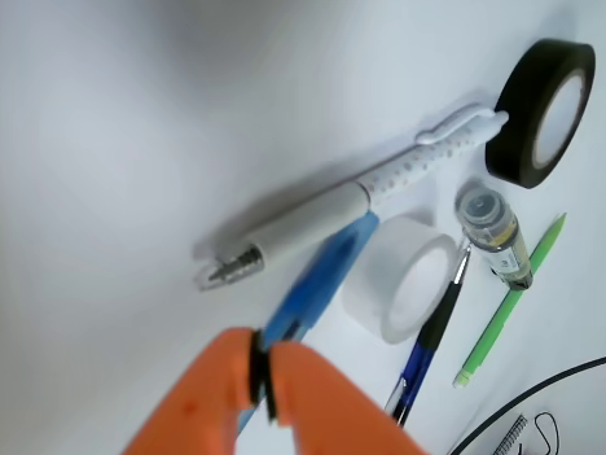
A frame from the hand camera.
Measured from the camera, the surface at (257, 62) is 3.7 in away.
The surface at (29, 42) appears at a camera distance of 2.6 in.
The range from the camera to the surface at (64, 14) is 2.7 in.
